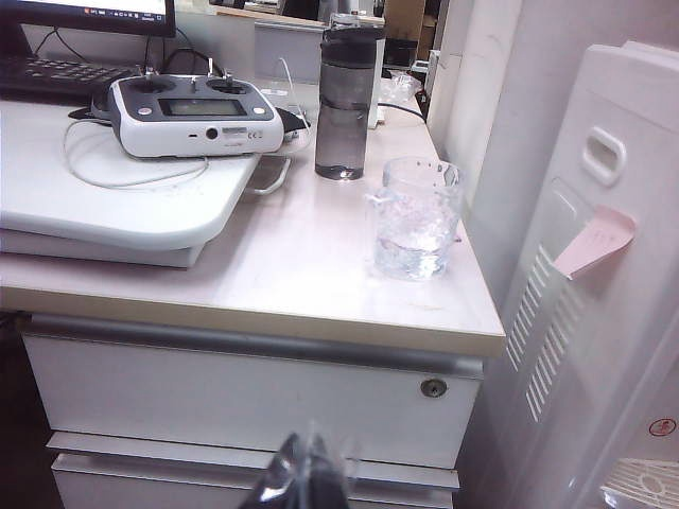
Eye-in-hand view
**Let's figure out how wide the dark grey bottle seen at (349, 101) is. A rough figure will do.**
Roughly 3 inches

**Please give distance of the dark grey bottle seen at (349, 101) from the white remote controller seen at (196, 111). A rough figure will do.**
Roughly 8 inches

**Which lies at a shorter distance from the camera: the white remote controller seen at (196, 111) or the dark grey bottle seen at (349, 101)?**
The white remote controller

